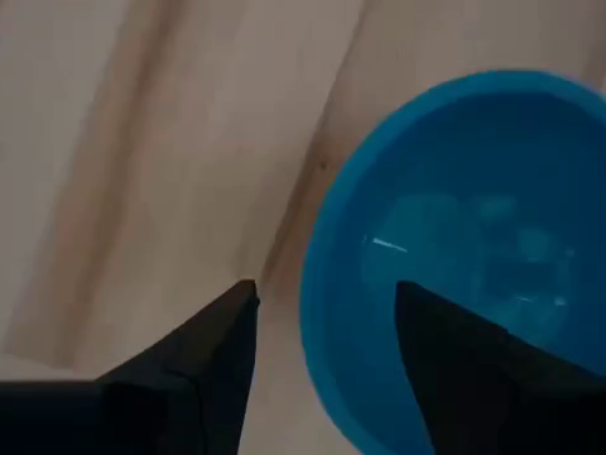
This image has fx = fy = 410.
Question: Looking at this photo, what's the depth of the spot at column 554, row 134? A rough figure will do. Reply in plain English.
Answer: Along the camera's viewing axis, the spot at column 554, row 134 is 16cm out.

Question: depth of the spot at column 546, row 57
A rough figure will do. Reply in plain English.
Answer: Measured from the camera, the spot at column 546, row 57 is 23cm away.

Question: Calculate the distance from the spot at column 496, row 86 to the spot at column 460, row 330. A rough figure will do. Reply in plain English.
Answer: The vector from the spot at column 496, row 86 to the spot at column 460, row 330 has a length of 10cm.

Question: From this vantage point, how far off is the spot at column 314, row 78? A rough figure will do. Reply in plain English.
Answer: The spot at column 314, row 78 appears at a camera distance of 20cm.

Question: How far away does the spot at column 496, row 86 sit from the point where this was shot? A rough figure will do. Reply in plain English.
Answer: The depth of the spot at column 496, row 86 is 14cm.

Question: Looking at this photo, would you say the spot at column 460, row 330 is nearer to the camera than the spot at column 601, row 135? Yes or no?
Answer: Yes

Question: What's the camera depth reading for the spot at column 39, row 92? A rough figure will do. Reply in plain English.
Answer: The camera depth at the spot at column 39, row 92 is 17cm.

